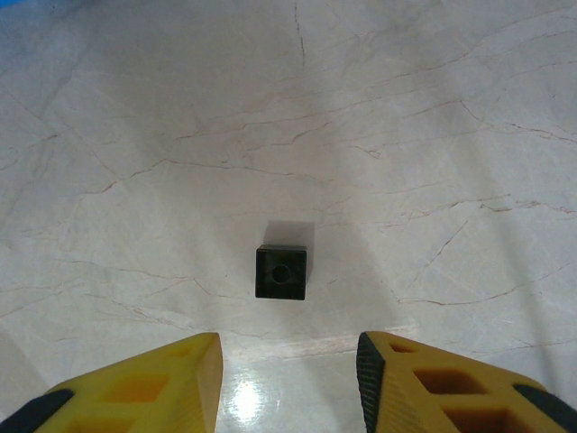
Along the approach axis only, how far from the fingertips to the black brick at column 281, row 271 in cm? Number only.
11.9
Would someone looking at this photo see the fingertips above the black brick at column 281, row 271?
no
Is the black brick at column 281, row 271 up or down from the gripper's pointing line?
down
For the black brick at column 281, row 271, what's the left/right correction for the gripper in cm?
0.4 left
